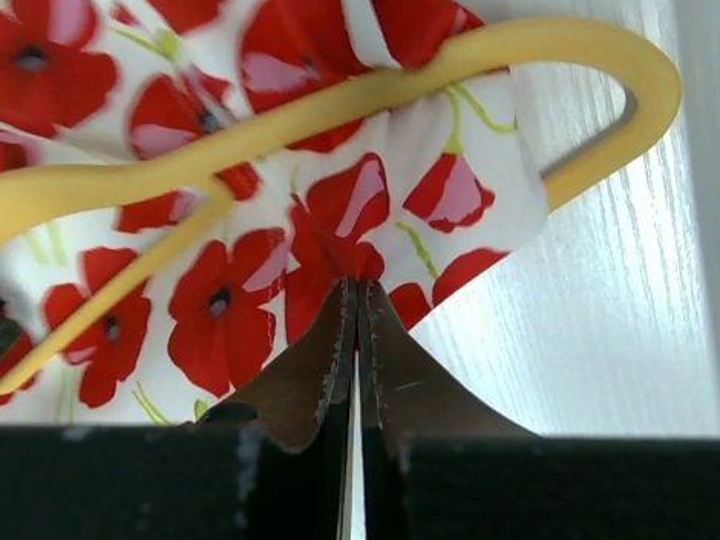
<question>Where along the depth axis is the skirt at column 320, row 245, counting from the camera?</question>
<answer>about 8.4 inches</answer>
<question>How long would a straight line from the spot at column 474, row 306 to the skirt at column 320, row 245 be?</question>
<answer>about 2.4 inches</answer>
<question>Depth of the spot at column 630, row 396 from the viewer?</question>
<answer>about 8.8 inches</answer>
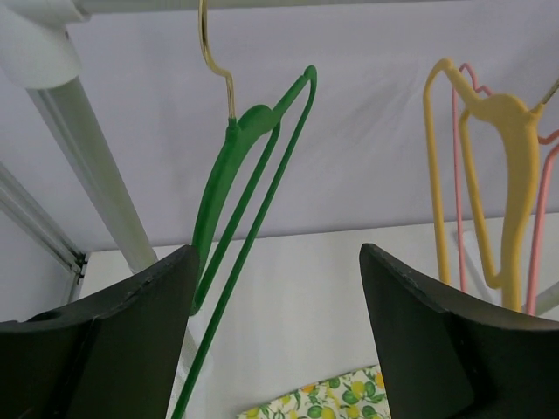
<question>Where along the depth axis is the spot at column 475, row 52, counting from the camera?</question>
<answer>about 16.6 inches</answer>
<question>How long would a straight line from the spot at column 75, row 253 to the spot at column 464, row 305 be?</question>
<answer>about 29.3 inches</answer>
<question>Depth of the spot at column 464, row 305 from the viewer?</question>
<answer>about 3.2 inches</answer>
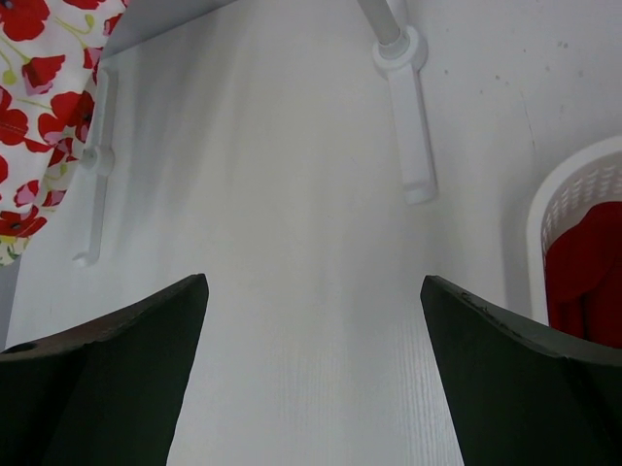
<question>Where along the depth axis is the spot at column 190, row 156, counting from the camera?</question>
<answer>about 23.0 inches</answer>
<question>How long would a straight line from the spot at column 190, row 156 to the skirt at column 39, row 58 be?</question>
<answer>about 9.0 inches</answer>
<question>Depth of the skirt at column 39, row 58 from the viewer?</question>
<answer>about 15.0 inches</answer>
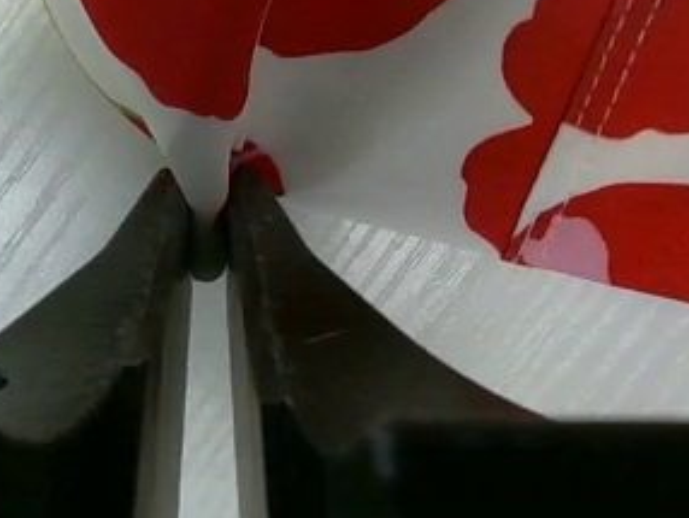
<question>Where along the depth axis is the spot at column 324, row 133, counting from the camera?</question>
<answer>about 6.0 inches</answer>
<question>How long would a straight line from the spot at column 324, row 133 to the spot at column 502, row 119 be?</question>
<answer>about 1.1 inches</answer>
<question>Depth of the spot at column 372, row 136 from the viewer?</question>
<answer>about 6.1 inches</answer>
